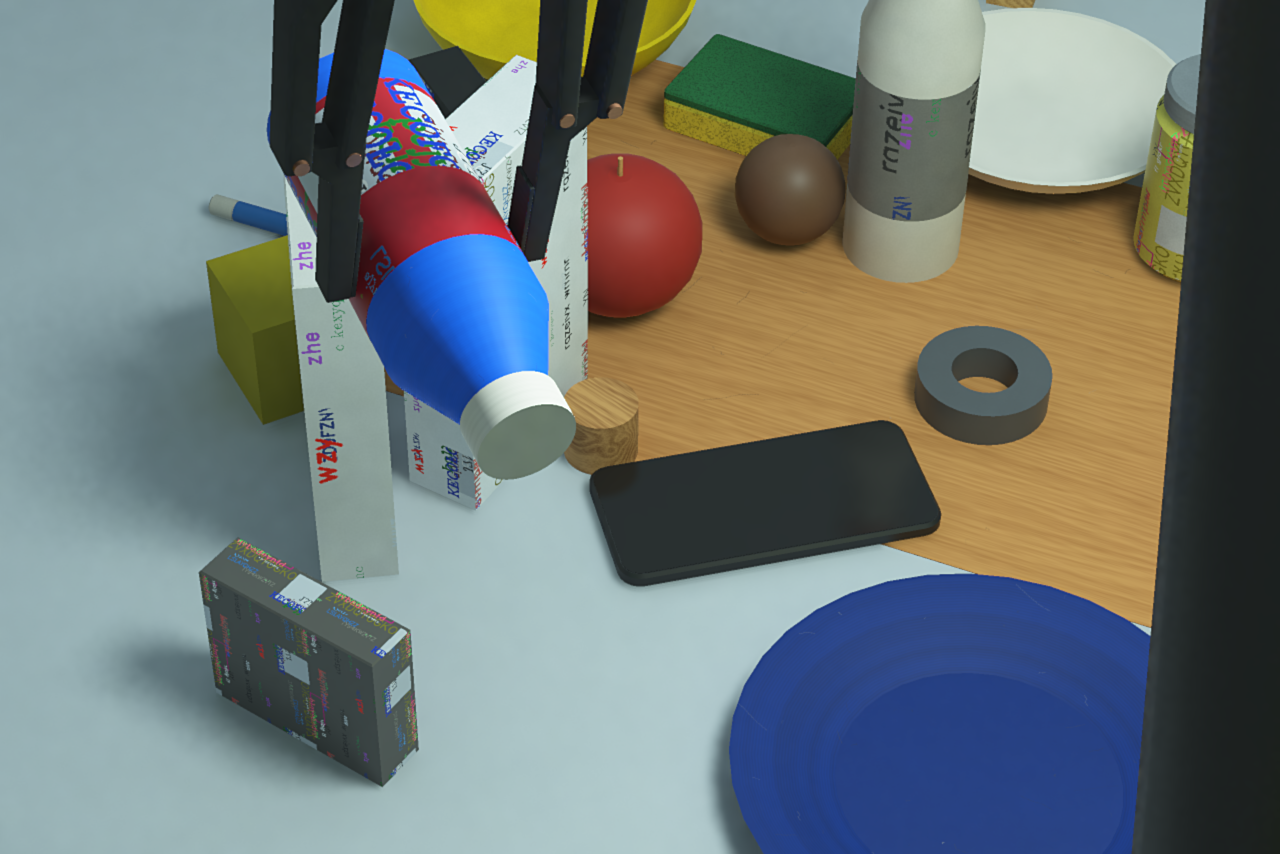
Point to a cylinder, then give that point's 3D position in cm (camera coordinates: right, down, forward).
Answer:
[602, 424], at (-1.7, -0.1, 123.8)

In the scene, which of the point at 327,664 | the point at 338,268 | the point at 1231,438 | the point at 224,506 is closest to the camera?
the point at 1231,438

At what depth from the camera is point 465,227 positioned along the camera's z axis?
76.7cm

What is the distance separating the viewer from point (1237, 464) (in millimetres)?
577

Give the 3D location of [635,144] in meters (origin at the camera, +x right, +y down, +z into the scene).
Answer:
(-0.002, -0.152, 1.442)

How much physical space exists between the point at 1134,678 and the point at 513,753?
0.269 m

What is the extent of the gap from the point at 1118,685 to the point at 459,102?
1.463ft

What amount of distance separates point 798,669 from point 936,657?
0.064m

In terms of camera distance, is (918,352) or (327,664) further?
(918,352)

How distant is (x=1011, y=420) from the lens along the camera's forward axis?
49.85 inches

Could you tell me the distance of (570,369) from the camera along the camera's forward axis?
50.11 inches

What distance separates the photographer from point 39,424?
127.9 centimetres

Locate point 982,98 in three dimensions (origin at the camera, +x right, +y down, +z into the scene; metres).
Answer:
(0.188, -0.180, 1.469)

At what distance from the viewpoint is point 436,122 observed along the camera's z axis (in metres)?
0.803

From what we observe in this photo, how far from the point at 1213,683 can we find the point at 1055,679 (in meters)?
0.545

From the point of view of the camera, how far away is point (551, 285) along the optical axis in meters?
1.219

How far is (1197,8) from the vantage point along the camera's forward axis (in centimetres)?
154.2
